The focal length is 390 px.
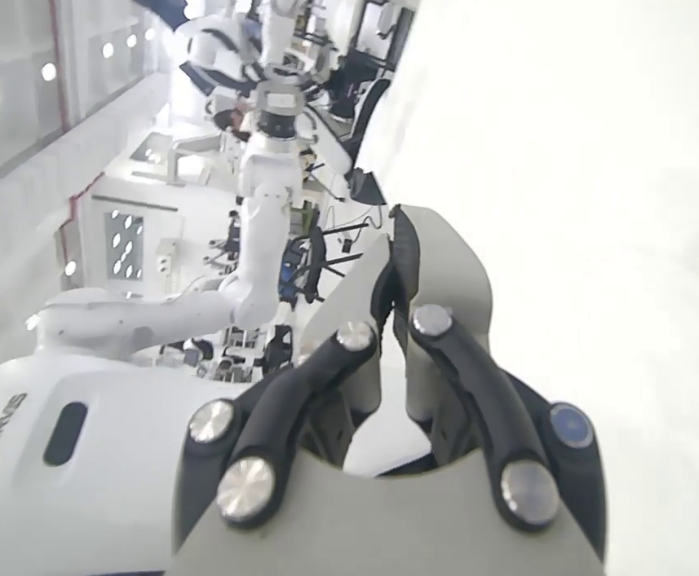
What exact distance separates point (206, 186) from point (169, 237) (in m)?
0.954

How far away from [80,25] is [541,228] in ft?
21.036

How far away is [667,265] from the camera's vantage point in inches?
7.58

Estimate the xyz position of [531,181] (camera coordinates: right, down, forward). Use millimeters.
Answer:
(166, -97, 303)

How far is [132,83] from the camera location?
5.692 metres

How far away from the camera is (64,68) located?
15.398 ft

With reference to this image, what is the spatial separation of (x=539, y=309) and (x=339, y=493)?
27.1 cm

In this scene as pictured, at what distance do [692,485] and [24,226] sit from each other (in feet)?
19.209

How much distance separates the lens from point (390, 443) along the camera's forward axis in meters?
0.563

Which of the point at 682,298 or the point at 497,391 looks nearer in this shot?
the point at 497,391

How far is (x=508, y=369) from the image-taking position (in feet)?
1.031

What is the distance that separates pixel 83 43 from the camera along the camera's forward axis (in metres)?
4.775

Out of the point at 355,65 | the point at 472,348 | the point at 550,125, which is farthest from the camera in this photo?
the point at 355,65

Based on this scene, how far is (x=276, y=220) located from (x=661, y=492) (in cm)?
60.3

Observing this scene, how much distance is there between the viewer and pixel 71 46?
15.184 ft

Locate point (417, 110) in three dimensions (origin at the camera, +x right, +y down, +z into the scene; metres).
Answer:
(0.115, -0.288, 0.553)

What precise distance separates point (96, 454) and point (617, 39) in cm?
60.0

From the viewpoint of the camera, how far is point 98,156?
17.627 feet

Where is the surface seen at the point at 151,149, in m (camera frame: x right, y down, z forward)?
(-2.921, -2.145, 5.794)

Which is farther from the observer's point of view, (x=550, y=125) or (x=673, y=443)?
(x=550, y=125)

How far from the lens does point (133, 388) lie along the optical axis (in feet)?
1.661

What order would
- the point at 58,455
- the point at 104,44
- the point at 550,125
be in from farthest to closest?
the point at 104,44 > the point at 58,455 > the point at 550,125

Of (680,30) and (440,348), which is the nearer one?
(440,348)
